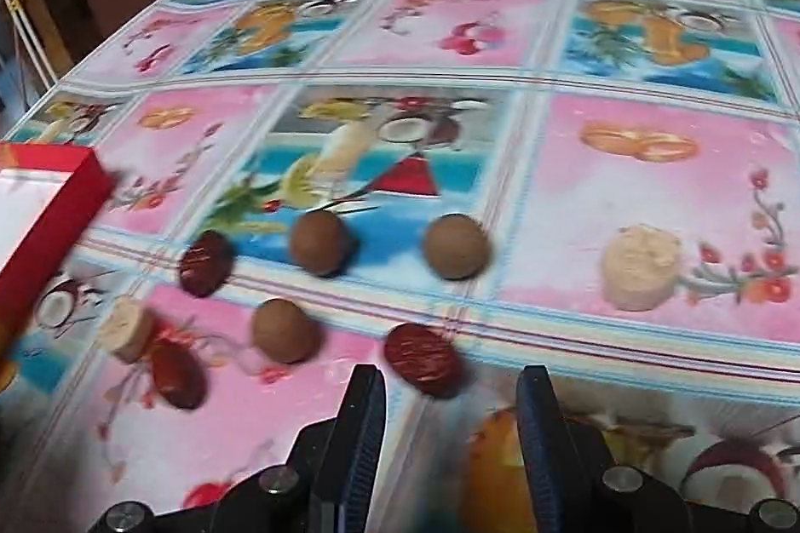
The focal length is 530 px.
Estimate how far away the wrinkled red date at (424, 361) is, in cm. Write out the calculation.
True size ≈ 1.8 cm
Endpoints: (405, 381), (448, 338)
Size in pixels = √((448 - 405)² + (381 - 338)²) = 61 px
Distance = focal length × true size / size in pixels = 530 × 1.8 / 61 = 15.6 cm
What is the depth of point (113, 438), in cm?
15.5
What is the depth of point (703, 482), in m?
0.126
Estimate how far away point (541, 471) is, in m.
0.087
